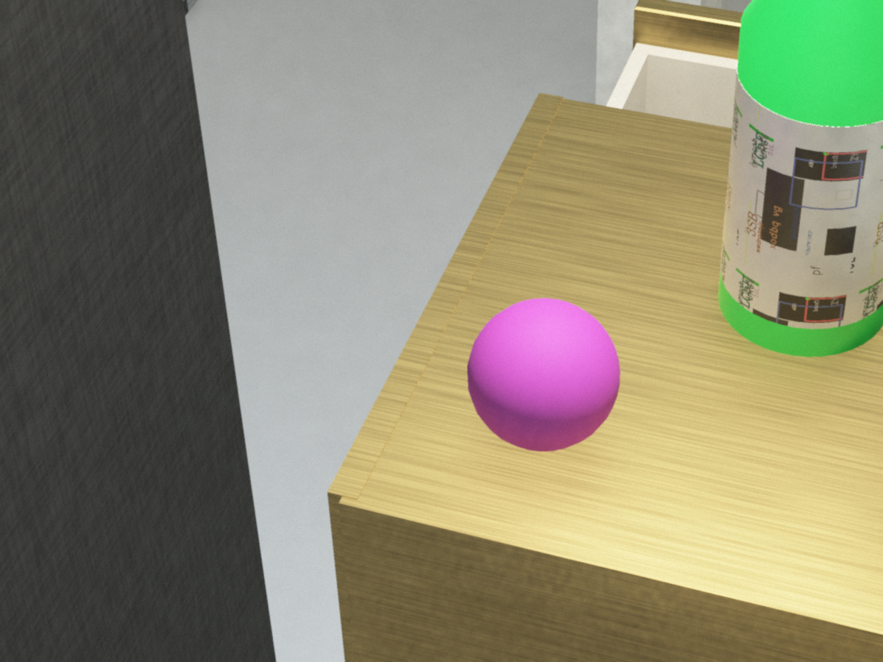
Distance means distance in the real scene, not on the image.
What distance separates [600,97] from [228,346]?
141.0cm

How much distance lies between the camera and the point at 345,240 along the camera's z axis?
9.170 ft

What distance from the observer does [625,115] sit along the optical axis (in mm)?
896

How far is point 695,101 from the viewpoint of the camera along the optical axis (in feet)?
3.285

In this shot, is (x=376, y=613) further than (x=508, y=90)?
No

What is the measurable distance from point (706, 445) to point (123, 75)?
2.507 feet

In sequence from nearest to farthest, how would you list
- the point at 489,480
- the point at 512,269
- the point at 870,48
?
the point at 870,48 → the point at 489,480 → the point at 512,269

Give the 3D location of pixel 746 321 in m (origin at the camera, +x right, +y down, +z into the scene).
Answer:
(0.120, -0.004, 0.777)

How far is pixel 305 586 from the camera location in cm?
232.4

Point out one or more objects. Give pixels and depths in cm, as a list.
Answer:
- ball [543, 374]: 70.2 cm

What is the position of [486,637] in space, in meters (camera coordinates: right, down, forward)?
(0.017, 0.116, 0.747)

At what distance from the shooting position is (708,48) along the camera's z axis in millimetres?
987

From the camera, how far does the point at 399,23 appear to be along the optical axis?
10.497 feet

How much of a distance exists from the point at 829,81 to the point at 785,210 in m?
0.061

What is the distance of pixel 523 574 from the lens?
0.715 m

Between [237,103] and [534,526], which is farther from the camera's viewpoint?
[237,103]

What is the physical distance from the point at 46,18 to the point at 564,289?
58.5cm

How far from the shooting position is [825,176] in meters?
0.714
